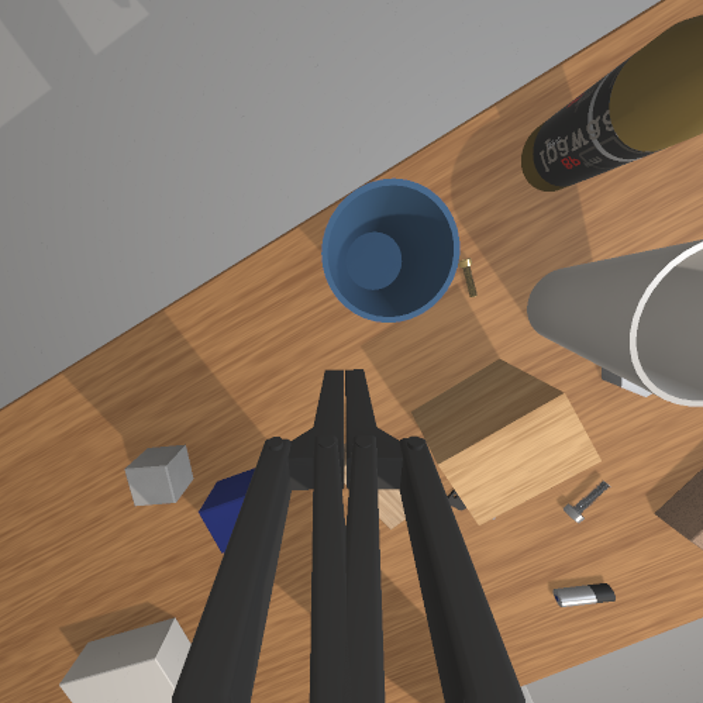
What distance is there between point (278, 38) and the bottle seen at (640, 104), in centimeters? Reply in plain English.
The real-world distance between point (278, 38) and the bottle seen at (640, 104) is approximately 127 centimeters.
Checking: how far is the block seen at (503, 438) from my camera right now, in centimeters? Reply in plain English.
From where the picture was taken, the block seen at (503, 438) is about 20 centimeters away.
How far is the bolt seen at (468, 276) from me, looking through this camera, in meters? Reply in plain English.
From the viewpoint of this photo, the bolt seen at (468, 276) is 0.25 meters away.
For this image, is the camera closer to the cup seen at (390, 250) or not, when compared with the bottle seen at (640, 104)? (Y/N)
N
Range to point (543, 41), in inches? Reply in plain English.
The estimated depth of point (543, 41) from the camera is 41 inches.
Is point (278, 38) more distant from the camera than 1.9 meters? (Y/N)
N
